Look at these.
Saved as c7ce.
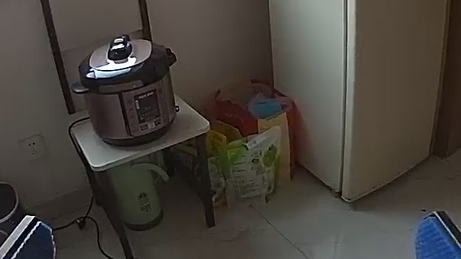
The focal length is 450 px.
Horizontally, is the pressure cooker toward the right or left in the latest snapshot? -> Left
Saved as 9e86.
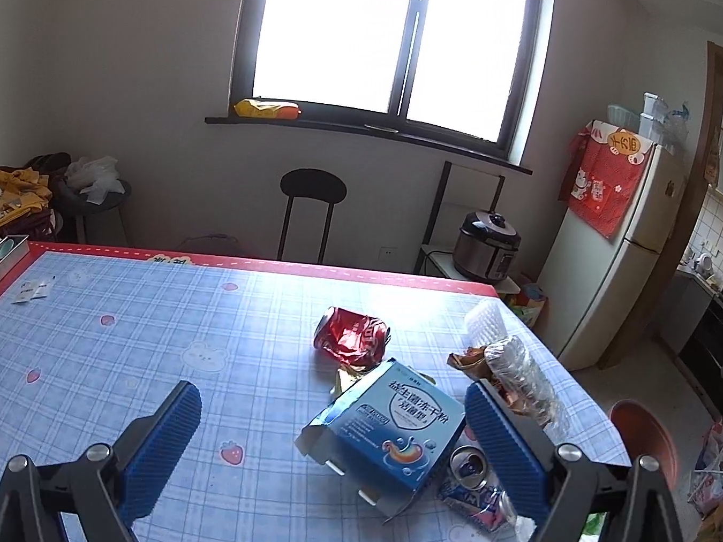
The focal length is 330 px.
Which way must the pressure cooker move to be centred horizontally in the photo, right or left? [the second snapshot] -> Left
